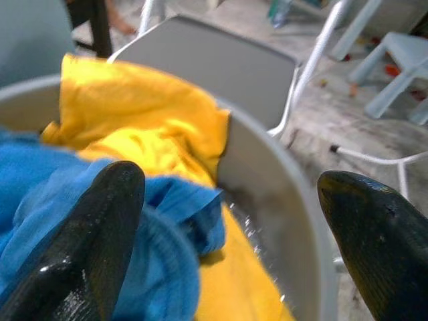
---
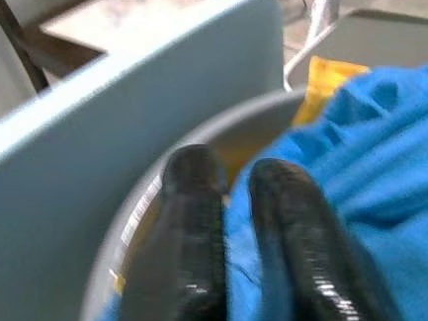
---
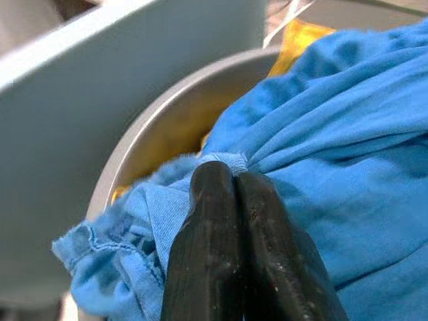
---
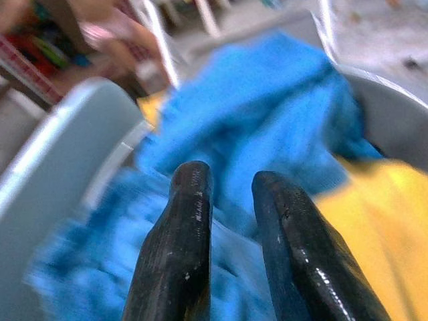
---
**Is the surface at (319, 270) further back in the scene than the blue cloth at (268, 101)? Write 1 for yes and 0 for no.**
0

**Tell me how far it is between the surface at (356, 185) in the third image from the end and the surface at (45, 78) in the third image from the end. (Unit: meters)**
0.985m

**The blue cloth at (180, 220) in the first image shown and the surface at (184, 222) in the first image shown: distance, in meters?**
0.006m

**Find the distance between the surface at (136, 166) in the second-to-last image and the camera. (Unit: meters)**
0.210m

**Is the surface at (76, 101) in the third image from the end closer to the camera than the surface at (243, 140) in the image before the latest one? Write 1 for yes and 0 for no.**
0

